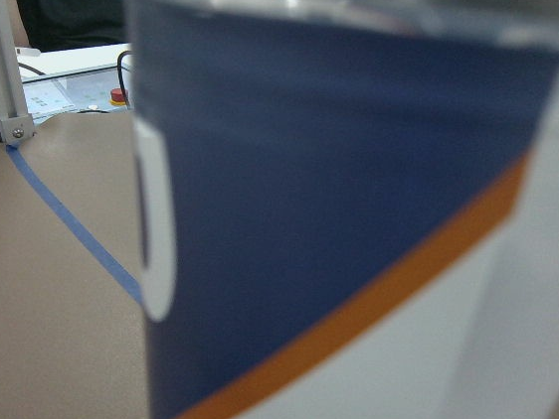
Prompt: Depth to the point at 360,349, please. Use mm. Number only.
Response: 156

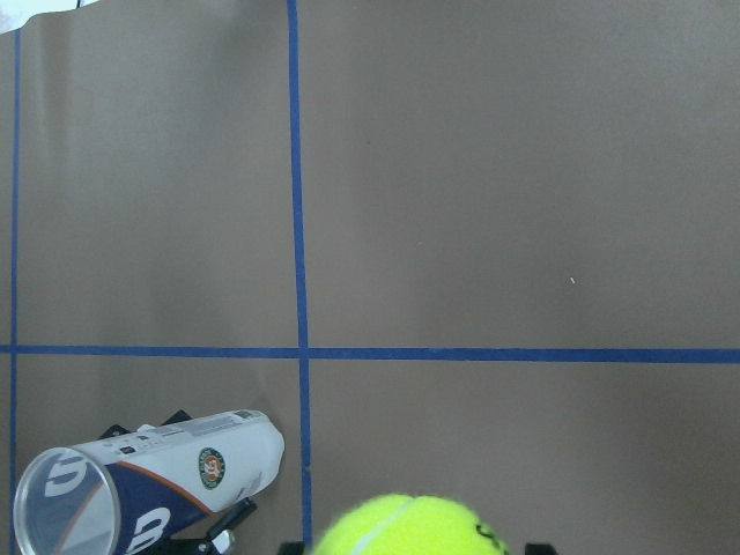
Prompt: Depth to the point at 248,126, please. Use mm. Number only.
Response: 523

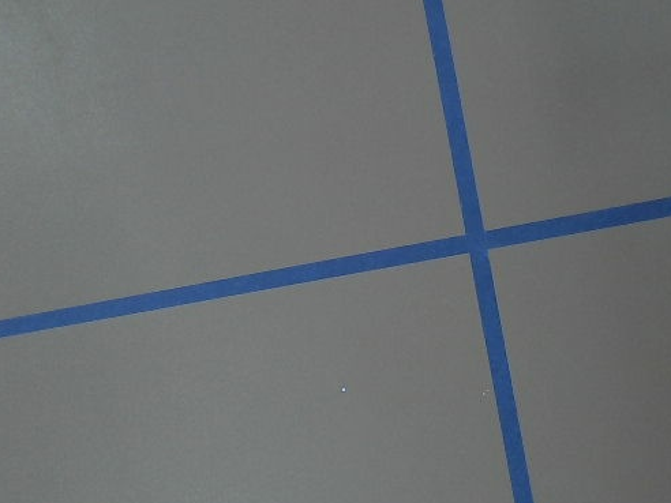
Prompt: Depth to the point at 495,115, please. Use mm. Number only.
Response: 336

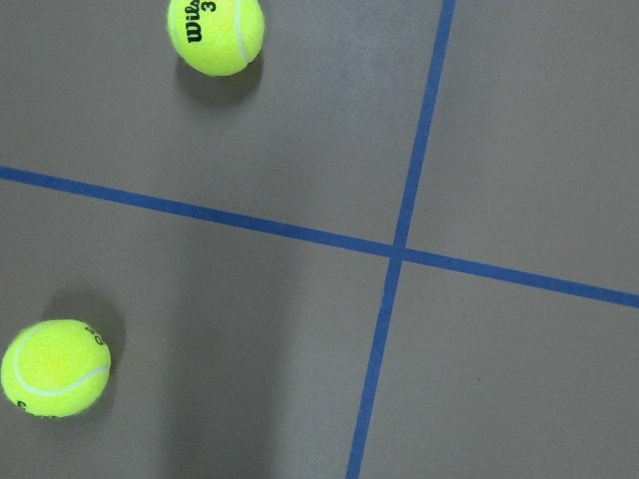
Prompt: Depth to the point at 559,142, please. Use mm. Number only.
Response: 365

